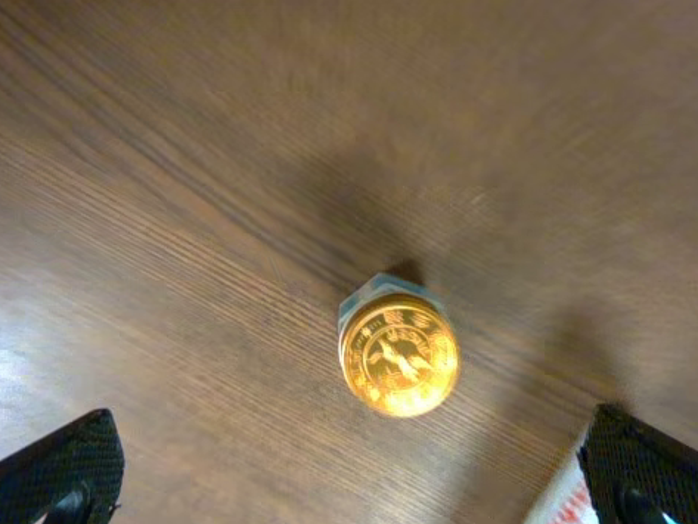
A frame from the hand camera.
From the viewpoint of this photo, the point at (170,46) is 196 mm away.
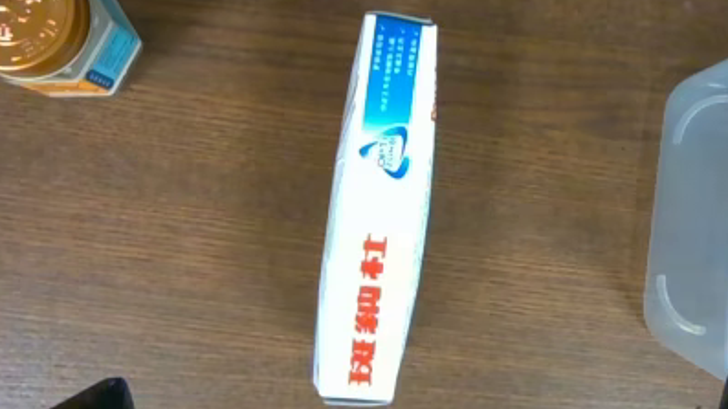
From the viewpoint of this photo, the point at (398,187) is 188 mm away.
